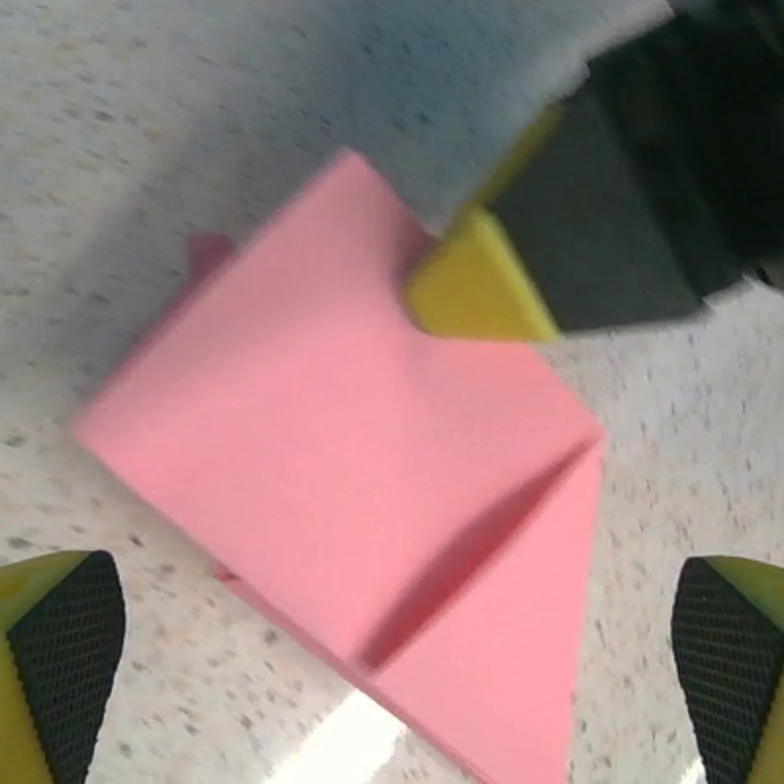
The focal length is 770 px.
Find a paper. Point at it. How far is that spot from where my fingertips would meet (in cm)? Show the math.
Where the fingertips would meet: at (396, 592), depth ≈ 9.3 cm
Paper: at (328, 471), depth ≈ 19.5 cm
Ahead = object depth - fingertip depth = 19.5 - 9.3 = 10.2 cm
Right of the fingertips ≈ -1.6 cm
Down from the fingertips ≈ 0.6 cm
Straight-line distance = sqrt(ahead^2 + right^2 + down^2) = sqrt(10.2^2 + (-1.6)^2 + 0.6^2) = 10.3 cm
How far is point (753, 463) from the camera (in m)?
0.319
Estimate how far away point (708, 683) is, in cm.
8.3
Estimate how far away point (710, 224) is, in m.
0.170
